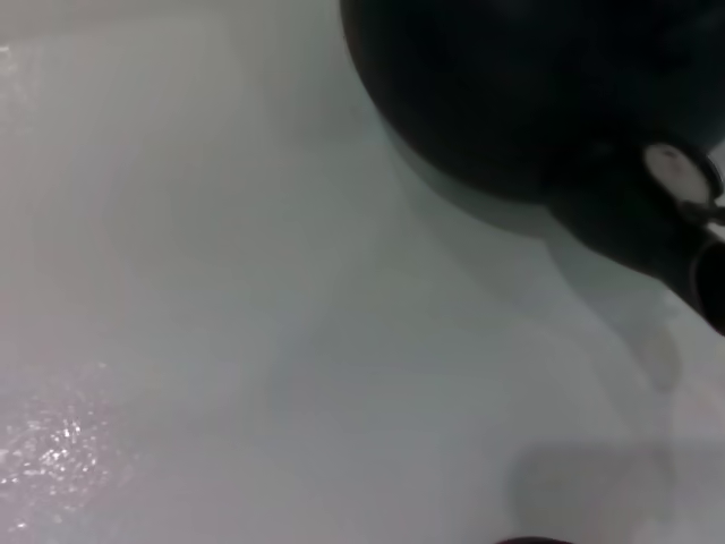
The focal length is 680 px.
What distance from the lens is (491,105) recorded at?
0.182 metres

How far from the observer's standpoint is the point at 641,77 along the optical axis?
0.174 meters

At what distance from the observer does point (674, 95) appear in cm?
17.8

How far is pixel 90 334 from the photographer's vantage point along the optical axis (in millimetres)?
215

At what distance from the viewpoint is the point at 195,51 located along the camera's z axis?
0.246 meters

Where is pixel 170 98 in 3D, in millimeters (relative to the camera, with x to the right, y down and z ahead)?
(-69, -61, 240)

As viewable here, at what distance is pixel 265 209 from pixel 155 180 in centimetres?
3.8

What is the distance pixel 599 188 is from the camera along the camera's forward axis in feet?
0.581

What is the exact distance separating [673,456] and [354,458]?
105mm

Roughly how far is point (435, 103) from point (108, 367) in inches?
4.99

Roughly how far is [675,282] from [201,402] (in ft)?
0.458

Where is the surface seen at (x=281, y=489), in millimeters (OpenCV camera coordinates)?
(-27, 65, 209)

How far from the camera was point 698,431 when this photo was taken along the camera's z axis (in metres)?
0.231

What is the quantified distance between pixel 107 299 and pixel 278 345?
56mm

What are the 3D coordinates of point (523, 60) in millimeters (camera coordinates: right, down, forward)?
(39, -54, 173)

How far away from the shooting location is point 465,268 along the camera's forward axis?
0.236m

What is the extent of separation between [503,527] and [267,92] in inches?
6.53

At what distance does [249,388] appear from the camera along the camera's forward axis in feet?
0.710
